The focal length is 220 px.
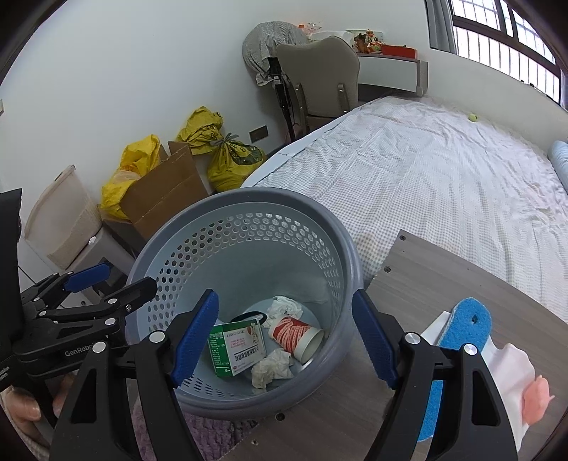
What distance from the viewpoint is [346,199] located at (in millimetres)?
419

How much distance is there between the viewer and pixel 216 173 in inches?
47.57

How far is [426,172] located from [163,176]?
93.6 cm

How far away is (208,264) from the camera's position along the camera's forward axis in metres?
0.335

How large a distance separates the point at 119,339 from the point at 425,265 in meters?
0.266

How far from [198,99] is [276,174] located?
0.940 meters

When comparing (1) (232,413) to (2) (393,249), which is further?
(2) (393,249)

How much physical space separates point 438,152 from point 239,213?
0.614m

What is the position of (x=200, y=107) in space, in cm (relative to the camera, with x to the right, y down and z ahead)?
(-47.8, -76.7, 100.1)

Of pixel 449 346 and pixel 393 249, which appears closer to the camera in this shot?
pixel 449 346

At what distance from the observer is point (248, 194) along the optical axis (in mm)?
280

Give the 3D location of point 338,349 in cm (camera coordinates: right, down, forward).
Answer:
(3.9, 7.8, 14.1)

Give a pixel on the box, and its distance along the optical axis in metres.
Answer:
(238, 346), 0.293 metres

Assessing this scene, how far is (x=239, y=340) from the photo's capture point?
0.979ft

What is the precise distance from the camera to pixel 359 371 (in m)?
0.147

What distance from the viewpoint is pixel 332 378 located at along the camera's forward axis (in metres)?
0.148

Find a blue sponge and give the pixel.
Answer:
[465, 323]

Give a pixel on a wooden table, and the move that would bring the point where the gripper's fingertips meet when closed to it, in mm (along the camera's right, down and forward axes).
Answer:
(426, 284), offset (140, 5, 53)

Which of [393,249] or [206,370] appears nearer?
[393,249]

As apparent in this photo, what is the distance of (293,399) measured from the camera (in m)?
0.125
